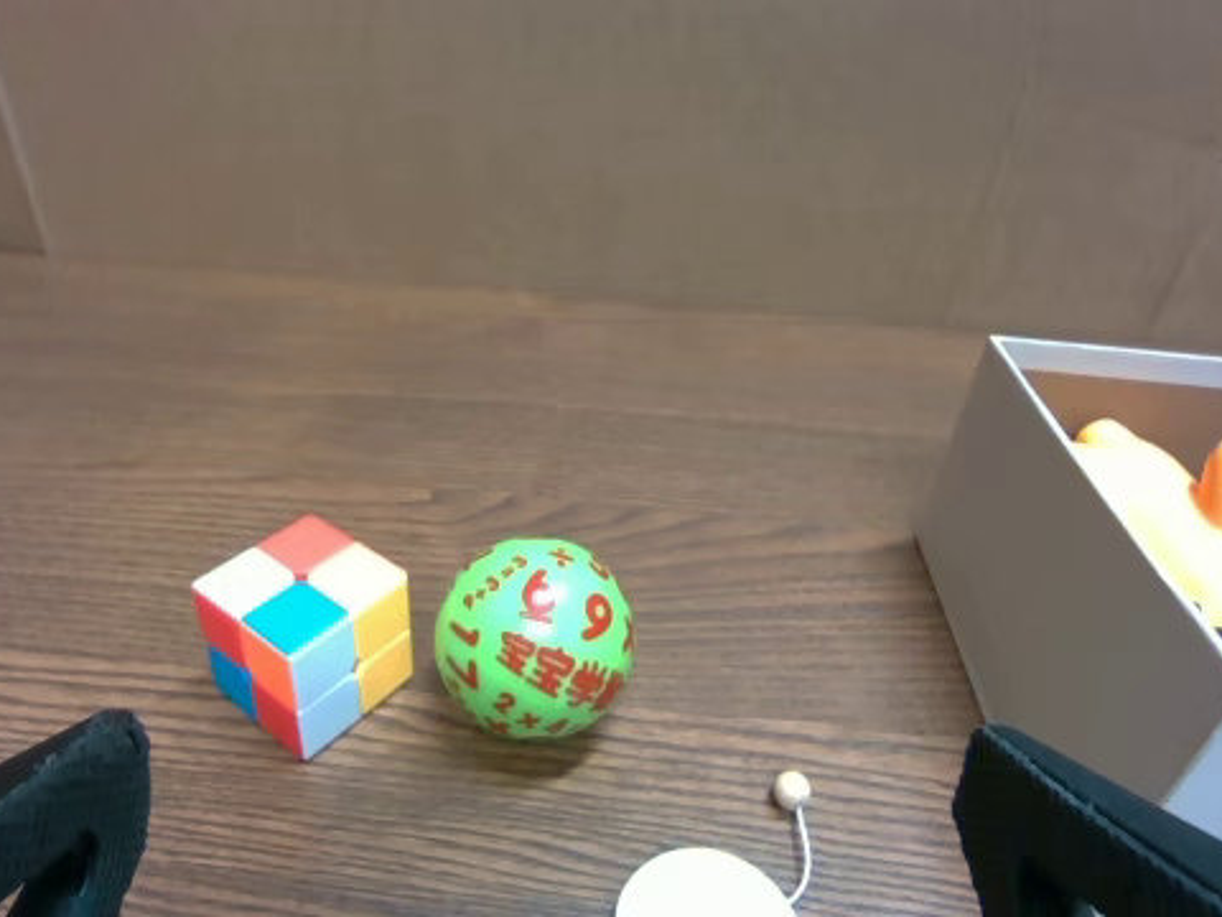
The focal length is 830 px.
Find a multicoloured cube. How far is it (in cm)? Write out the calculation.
Pixel: (306, 599)
Edge pixels: (225, 691), (388, 561)
Size in the image = √((388 - 225)² + (691 - 561)²) = 208 px
Physical size ≈ 7.0 cm
Distance from the camera = focal length × physical size / size in the image = 830 × 7.0 / 208 = 27.9 cm
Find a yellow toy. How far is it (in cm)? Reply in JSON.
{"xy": [1195, 520], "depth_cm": 28.4}
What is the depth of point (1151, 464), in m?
0.311
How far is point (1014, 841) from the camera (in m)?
0.084
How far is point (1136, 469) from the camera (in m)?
0.311
